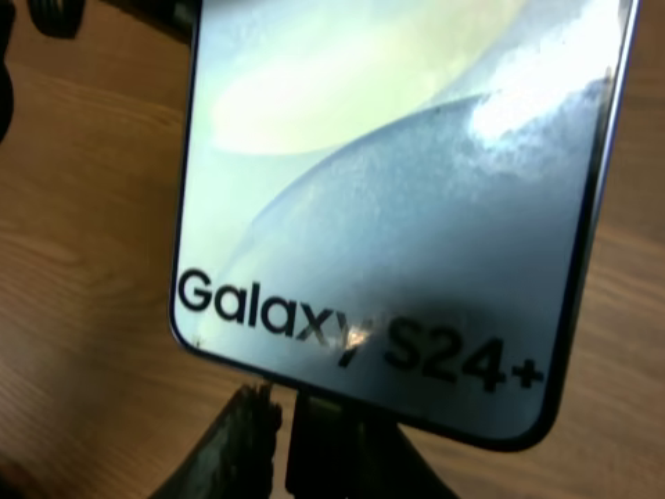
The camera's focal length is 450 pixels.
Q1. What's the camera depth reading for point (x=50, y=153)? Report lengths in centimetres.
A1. 45.1

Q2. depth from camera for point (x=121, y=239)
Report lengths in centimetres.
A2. 40.4

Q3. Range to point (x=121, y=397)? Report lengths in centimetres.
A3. 36.9

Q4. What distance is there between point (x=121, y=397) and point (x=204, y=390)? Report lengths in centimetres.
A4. 7.9

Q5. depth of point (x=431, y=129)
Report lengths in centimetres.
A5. 7.3

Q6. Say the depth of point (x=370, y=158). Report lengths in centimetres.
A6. 7.7

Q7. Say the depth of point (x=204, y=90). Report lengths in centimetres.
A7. 8.6

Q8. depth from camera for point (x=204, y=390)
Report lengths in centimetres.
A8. 35.2

